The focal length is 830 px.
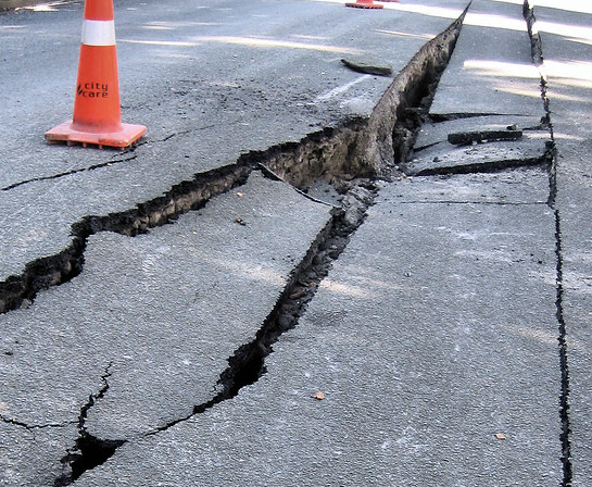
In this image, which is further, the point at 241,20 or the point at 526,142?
the point at 241,20

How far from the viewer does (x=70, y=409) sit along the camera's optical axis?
2351 millimetres

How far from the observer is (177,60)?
7.16 meters

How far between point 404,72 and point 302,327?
191 inches

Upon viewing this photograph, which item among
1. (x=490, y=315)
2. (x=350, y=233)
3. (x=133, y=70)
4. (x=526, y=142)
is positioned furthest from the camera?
(x=133, y=70)

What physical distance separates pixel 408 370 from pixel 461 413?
0.90 ft

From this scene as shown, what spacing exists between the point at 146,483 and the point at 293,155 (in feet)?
9.90

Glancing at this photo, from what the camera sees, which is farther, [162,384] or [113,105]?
[113,105]

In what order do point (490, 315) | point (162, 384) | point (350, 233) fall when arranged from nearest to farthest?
point (162, 384) → point (490, 315) → point (350, 233)

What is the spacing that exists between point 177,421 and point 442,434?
2.53 ft

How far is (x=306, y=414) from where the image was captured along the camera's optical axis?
97.3 inches

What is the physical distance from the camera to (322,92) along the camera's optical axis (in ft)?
20.4

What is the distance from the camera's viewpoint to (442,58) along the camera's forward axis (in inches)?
361

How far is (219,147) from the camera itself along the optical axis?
4.64m

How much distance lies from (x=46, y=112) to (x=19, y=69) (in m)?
1.63

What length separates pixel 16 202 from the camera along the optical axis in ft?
12.2

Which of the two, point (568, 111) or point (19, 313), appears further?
point (568, 111)

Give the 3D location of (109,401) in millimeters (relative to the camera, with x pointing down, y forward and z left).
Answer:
(466, 2414, 550)

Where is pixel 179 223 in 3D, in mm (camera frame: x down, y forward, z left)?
(-93, 3786, 536)

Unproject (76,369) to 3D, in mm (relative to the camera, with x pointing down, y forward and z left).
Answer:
(392, 2554, 685)

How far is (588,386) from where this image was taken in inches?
108

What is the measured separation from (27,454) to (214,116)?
11.3ft

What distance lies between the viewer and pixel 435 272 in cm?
359
